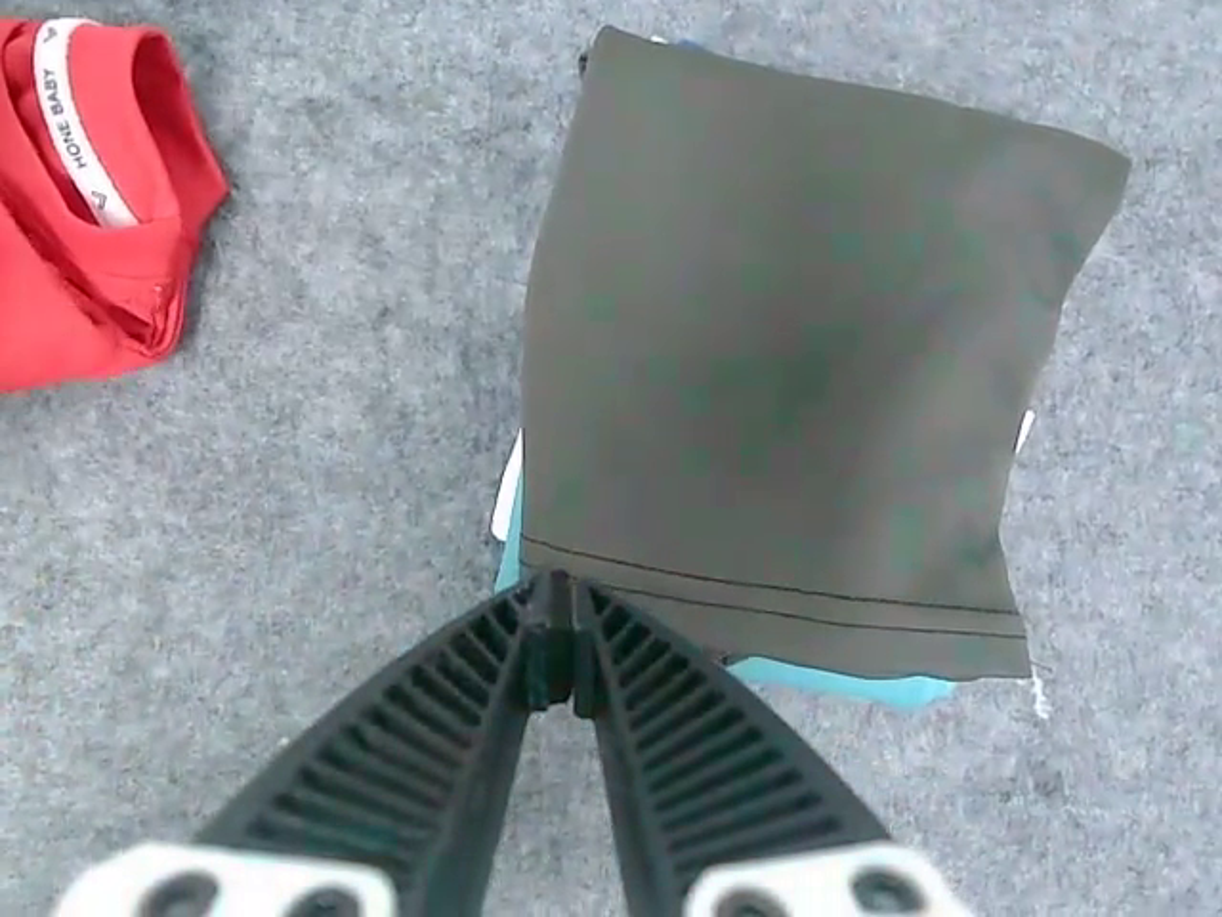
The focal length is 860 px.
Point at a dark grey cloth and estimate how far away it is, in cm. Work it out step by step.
Position in the image: (799, 277)
Edge pixels: (743, 653), (855, 87)
Size in the image = sqrt((855 - 743)^2 + (653 - 87)^2) = 577 px
True size ≈ 16.4 cm
Depth = focal length * true size / size in the image = 860 * 16.4 / 577 = 24.4 cm
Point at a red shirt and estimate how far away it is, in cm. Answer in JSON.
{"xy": [111, 182], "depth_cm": 24.2}
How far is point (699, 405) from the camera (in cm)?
23.8
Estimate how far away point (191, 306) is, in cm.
27.1
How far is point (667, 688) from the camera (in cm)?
10.6
